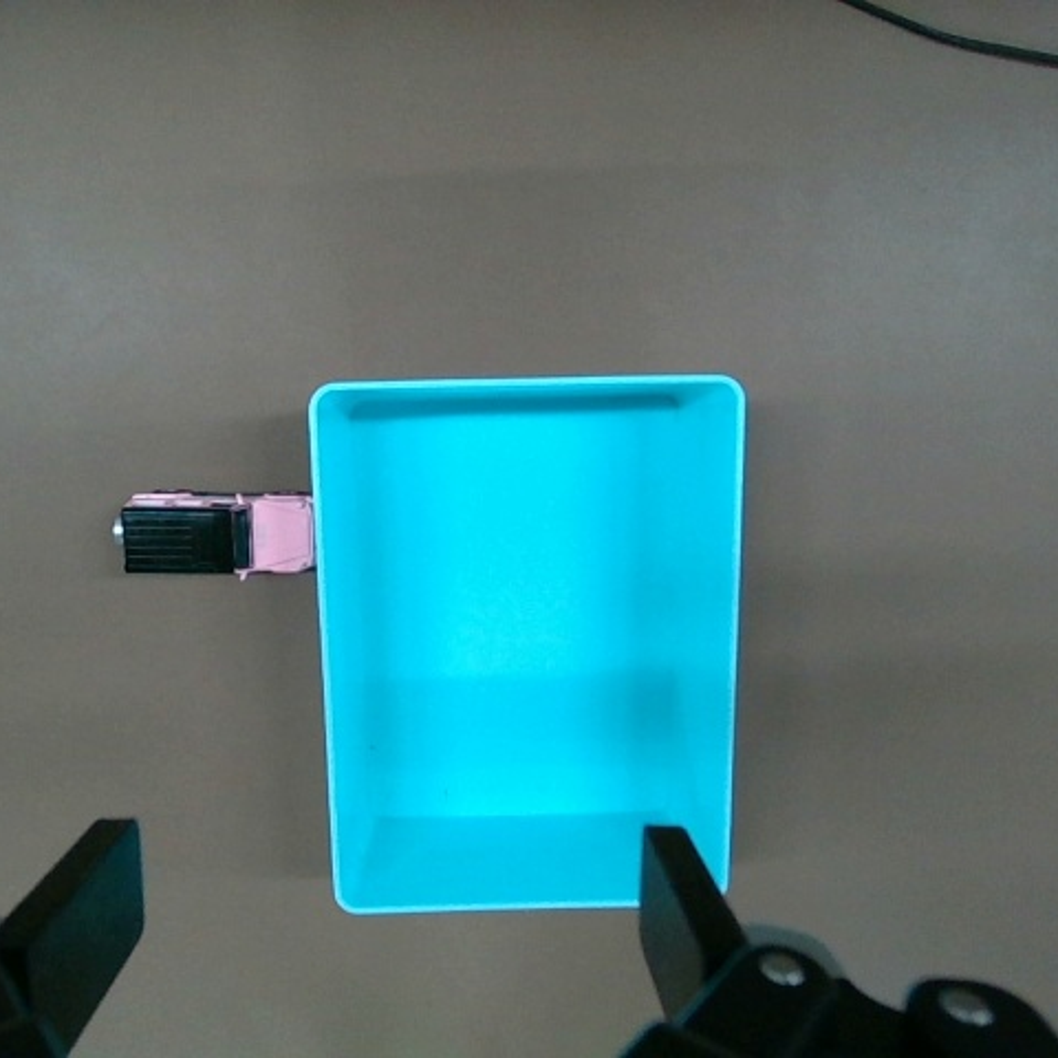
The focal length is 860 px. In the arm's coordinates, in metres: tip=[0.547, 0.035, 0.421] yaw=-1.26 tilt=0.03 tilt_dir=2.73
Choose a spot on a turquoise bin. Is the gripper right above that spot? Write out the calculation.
Turquoise bin: pixel (530, 534)
Where the gripper would land: (444, 538)
Error right in the picture ≈ 0.058 m
Error up in the picture ≈ 0.003 m
Picture right, in the arm's axes = (cos(yaw), sin(yaw)) = (cos(-1.26), sin(-1.26)) = (0.306, -0.952)
Picture up, in the arm's axes = (-sin(yaw), cos(yaw)) = (0.952, 0.306)
Move = error right × picture right + error up × picture up = 0.058 × (0.306, -0.952) + 0.003 × (0.952, 0.306) = (0.021, -0.054) m
New position = tip + move = (0.547, 0.035) + (0.021, -0.054) = (0.568, -0.019) m
Length of the move = √(0.021² + (-0.054)²) = 0.058 m
Lined up (within 0.02 m)? 0.058 ≥ 0.02, so no
